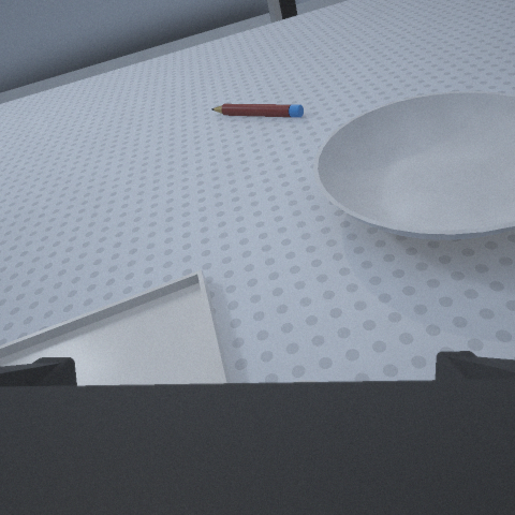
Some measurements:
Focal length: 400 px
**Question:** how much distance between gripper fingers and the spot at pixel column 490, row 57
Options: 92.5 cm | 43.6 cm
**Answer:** 43.6 cm

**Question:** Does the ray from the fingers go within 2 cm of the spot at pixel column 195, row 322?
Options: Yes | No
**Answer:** No

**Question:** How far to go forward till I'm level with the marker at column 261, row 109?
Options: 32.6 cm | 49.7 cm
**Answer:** 32.6 cm

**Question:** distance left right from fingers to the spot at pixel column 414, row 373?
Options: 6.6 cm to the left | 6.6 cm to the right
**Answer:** 6.6 cm to the right

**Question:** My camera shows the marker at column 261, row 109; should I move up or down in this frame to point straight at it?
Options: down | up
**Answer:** up

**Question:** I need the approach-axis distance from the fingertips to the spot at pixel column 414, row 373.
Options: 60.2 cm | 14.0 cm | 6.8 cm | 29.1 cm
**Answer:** 6.8 cm

